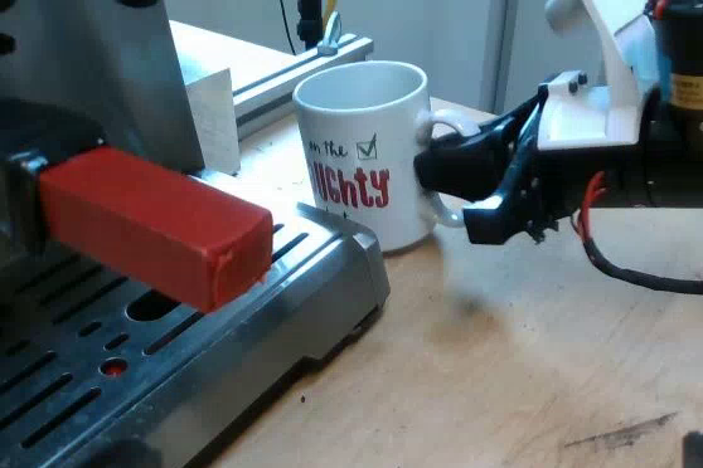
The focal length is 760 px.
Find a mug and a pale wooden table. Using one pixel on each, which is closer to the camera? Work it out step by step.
Mug: at (367, 151), depth ≈ 43.6 cm
Pale wooden table: at (504, 417), depth ≈ 38.1 cm
Comparison: 38.1 < 43.6
Closer to the camera: pale wooden table
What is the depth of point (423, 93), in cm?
43.9
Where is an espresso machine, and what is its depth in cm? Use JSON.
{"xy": [88, 64], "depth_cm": 35.5}
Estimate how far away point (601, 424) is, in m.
0.38
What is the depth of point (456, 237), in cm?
51.0
